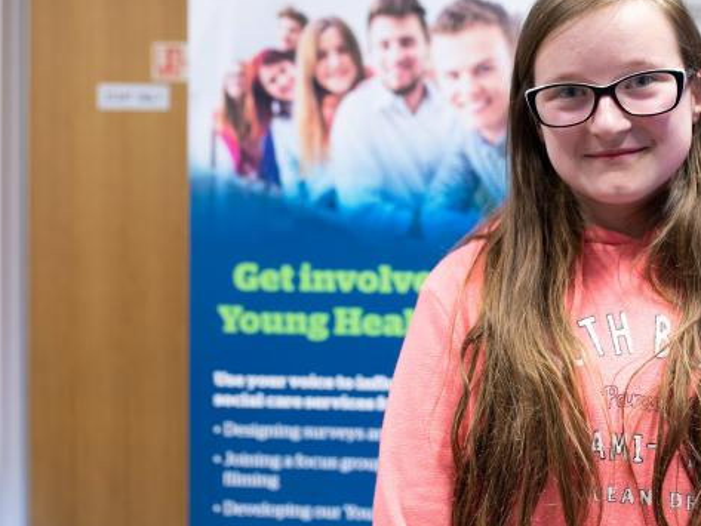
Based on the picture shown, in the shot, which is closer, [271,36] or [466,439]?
[466,439]

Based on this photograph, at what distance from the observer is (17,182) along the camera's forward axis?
3160 mm

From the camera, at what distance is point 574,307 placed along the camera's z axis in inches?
46.2

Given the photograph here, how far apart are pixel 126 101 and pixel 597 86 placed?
7.98 ft

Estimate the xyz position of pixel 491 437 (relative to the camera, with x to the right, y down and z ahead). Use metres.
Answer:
(0.20, 0.25, 1.12)

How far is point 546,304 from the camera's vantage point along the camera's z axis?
116cm

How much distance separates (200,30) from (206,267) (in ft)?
2.54

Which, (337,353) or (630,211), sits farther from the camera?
(337,353)

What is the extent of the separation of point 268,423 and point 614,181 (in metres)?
1.83

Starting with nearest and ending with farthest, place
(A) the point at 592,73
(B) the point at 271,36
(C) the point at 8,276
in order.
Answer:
(A) the point at 592,73 < (B) the point at 271,36 < (C) the point at 8,276

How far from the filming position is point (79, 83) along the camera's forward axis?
10.4 ft

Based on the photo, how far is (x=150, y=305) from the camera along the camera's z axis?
320cm

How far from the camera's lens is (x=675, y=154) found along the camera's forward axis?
1.09 metres

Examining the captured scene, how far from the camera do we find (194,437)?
2712 mm

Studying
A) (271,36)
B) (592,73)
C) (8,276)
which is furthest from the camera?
(8,276)

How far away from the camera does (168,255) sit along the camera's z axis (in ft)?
10.4

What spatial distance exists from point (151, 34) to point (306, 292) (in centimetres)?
125

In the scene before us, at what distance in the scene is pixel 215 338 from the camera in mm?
2683

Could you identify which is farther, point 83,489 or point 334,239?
point 83,489

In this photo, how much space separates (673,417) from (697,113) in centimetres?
45

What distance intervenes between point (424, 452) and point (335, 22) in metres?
1.81

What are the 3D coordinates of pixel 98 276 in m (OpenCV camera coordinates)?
(-0.98, 0.05, 3.21)

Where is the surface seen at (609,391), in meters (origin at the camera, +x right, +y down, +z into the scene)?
(0.36, 0.18, 1.10)
